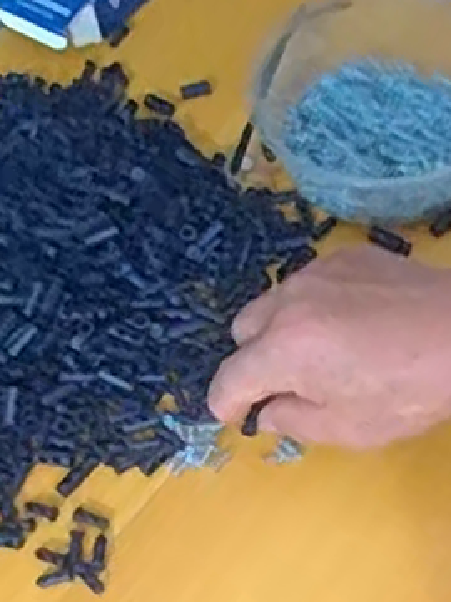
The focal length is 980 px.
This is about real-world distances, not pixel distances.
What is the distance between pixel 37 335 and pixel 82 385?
32 mm

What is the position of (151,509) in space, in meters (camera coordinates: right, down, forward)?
(-0.034, 0.096, 0.445)

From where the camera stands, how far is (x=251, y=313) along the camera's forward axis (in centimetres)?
43.8

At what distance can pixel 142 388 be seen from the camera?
0.48 meters

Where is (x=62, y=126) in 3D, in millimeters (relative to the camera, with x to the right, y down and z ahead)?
(-89, -94, 568)

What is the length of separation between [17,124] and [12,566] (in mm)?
257

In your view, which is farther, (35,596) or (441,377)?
(35,596)

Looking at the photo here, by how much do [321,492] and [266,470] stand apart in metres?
0.03

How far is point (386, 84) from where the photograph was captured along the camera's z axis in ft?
1.84

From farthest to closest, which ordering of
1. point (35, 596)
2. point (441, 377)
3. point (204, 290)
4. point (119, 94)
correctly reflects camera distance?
point (119, 94) → point (204, 290) → point (35, 596) → point (441, 377)

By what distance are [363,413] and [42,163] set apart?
0.789ft

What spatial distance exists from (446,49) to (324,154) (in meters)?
0.09

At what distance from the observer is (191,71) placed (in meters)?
0.61

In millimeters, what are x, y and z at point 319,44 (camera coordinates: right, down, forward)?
(56, -146, 588)

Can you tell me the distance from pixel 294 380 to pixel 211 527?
0.08m

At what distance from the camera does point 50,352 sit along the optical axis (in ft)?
1.57

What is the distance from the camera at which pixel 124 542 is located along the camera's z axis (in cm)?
43.7

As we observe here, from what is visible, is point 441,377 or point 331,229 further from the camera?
point 331,229

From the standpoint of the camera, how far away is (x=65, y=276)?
0.49 meters

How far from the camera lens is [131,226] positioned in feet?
1.68

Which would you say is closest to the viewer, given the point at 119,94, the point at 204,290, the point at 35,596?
the point at 35,596

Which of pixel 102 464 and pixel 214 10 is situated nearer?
pixel 102 464

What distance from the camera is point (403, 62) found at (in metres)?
0.56
